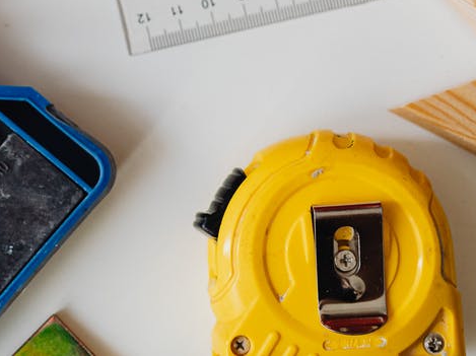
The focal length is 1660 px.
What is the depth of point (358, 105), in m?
0.497
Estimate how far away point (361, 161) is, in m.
0.470
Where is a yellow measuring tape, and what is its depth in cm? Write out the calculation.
Pixel: (330, 255)
Edge pixels: (196, 223), (454, 282)
Size in pixels = √((454 − 196)² + (282 − 223)²) = 265 px
Actual size ≈ 7.5 cm
Depth = focal length × actual size ÷ size in pixels = 1660 × 7.5 ÷ 265 = 47.0 cm
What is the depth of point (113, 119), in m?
0.500
